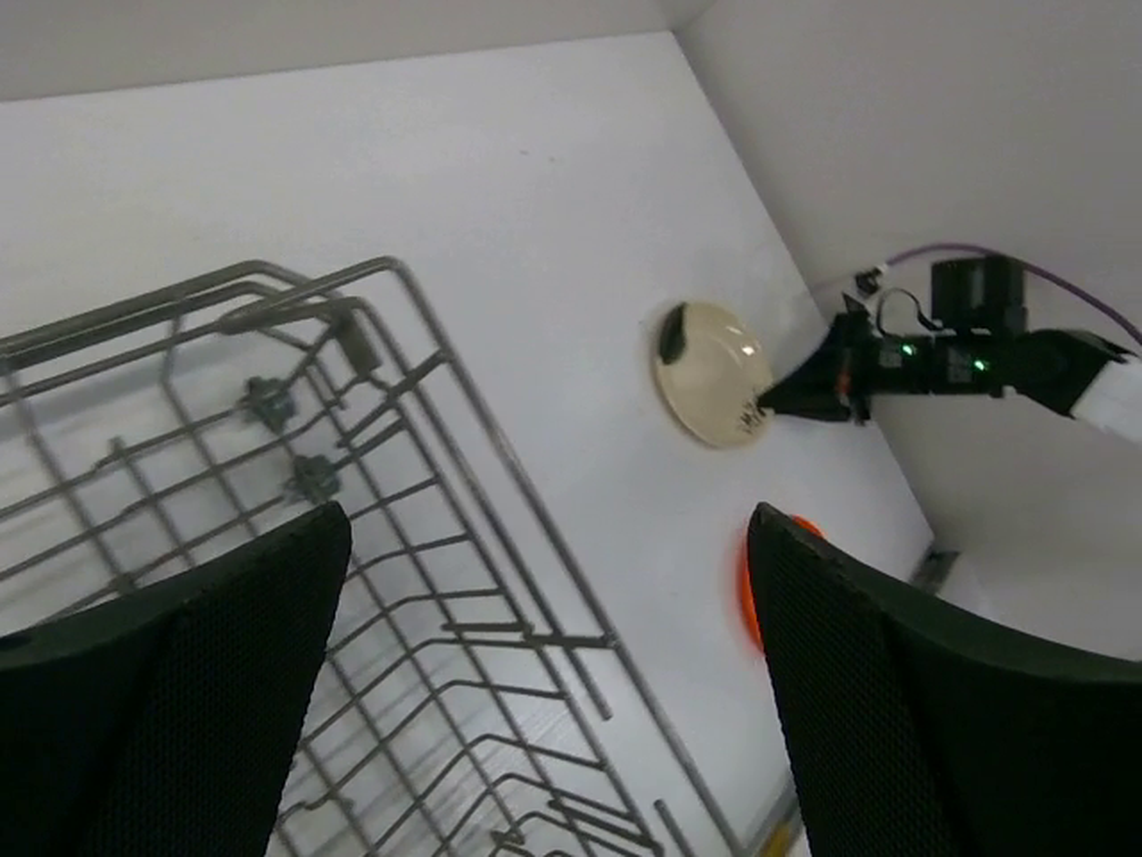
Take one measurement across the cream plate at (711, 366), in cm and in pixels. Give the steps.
Physical span ~ 15.1 cm
Opposite edges: (678, 305), (747, 442)
Apparent span = sqrt((747 - 678)**2 + (442 - 305)**2) = 153 px
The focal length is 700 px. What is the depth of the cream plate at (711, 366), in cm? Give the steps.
Depth = focal length * physical span / apparent span = 700 * 15.1 / 153 = 69.1 cm
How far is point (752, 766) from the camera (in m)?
0.597
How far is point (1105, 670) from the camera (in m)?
0.065
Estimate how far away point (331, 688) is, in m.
0.416
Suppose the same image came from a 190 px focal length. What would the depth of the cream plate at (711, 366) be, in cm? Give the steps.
Depth = focal length * physical span / apparent span = 190 * 15.1 / 153 = 18.8 cm
